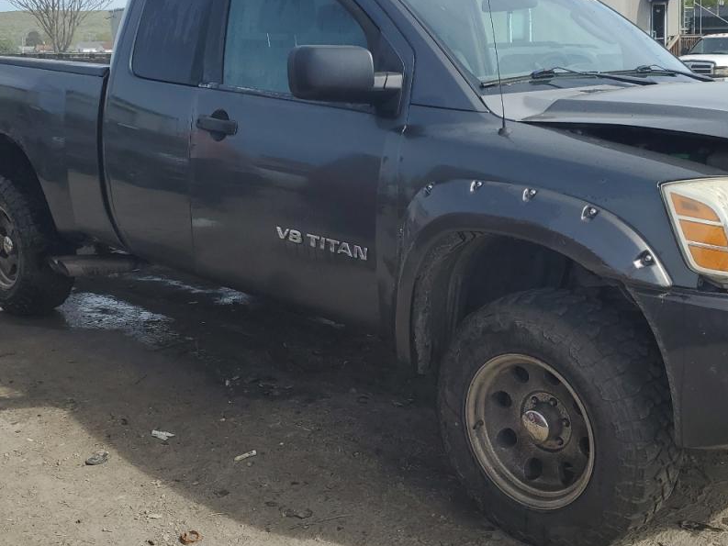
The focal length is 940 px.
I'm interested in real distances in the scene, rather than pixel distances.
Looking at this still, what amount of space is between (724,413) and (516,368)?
26.6 inches

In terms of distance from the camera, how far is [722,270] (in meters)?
2.46

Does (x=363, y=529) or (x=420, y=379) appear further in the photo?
(x=420, y=379)

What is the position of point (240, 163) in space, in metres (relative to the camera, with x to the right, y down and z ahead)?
(-0.50, -0.44, 3.83)

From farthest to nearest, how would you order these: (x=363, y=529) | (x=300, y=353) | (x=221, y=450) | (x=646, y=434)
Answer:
1. (x=300, y=353)
2. (x=221, y=450)
3. (x=363, y=529)
4. (x=646, y=434)

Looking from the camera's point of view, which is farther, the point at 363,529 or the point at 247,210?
the point at 247,210

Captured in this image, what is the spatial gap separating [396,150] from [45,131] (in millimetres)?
2451

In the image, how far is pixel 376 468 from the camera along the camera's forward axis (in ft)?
11.8

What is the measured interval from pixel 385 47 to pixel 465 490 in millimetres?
1599

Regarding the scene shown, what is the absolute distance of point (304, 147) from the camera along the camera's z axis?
357 centimetres

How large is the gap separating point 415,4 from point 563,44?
0.72 metres

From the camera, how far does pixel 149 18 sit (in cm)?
448

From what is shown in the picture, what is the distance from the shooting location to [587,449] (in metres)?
2.83

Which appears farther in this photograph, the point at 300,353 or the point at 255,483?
the point at 300,353

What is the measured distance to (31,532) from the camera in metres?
3.26

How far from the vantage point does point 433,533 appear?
3.12 m

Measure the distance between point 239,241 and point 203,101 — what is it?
646 mm

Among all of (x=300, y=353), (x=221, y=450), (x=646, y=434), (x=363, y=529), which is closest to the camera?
(x=646, y=434)

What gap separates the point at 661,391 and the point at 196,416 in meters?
2.19

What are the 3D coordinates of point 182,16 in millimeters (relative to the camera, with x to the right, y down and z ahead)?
(-825, -1172, 4300)

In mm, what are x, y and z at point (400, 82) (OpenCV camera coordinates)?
(130, -675, 3288)

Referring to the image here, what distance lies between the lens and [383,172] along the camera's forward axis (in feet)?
10.8

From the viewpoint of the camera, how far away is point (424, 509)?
3.28 meters
